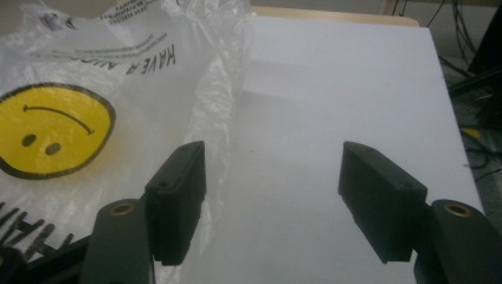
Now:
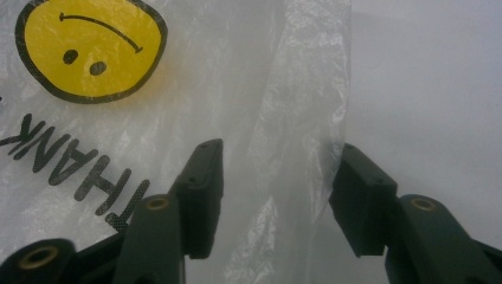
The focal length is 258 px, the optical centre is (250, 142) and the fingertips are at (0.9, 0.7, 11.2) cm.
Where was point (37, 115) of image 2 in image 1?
out of view
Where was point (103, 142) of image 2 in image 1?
[50, 212]
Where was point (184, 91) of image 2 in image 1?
[124, 165]
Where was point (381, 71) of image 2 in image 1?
[286, 139]
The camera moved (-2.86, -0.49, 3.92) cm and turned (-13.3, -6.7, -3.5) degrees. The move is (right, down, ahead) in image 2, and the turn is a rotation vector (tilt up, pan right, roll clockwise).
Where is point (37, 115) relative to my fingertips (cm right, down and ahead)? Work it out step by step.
Match in image 1: out of view, so can't triangulate
Estimated depth ≈ 18.3 cm
Right of the camera ≈ -15.3 cm
Down from the camera ≈ -1.9 cm
Offset = (right, down, depth) − fingertips = (-15.3, -1.9, 18.3) − (0.9, 0.7, 11.2) = (-16.2, -2.6, 7.1) cm
Is that point where the fingertips would close? no
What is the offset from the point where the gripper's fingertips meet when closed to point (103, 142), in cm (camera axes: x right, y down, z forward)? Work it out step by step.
Match in image 1: (50, 212)
Lens distortion: small
Corrected for the turn = (50, 212) rotated by (13.3, 6.7, 3.5) degrees = (97, 137)
Disparity in x = 97 − 103 = -6 px, too small to triangulate
Estimated depth ≈ 16.9 cm
Right of the camera = (x − centre x) × depth / focal length = (103 − 250) × 16.9 / 258 = -9.6 cm
Down from the camera = (y − centre y) × depth / focal length = (142 − 142) × 16.9 / 258 = 0.0 cm
Offset = (right, down, depth) − fingertips = (-9.6, 0.0, 16.9) − (0.9, 0.7, 11.2) = (-10.5, -0.7, 5.7) cm
Is that point where the fingertips would close? no
